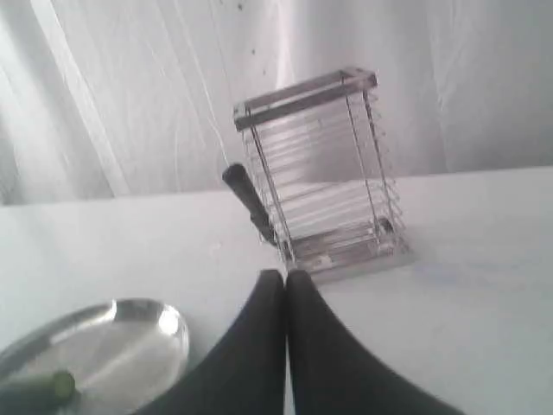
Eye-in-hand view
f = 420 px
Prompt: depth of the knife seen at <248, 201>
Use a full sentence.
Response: The knife seen at <248, 201> is at a depth of 47.8 cm.

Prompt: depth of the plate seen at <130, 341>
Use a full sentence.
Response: The plate seen at <130, 341> is at a depth of 47.9 cm.

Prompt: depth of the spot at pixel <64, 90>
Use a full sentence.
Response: The spot at pixel <64, 90> is at a depth of 101.6 cm.

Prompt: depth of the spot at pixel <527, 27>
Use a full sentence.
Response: The spot at pixel <527, 27> is at a depth of 61.0 cm.

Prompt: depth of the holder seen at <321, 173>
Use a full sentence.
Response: The holder seen at <321, 173> is at a depth of 82.1 cm.

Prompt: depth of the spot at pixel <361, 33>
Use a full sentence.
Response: The spot at pixel <361, 33> is at a depth of 69.8 cm.

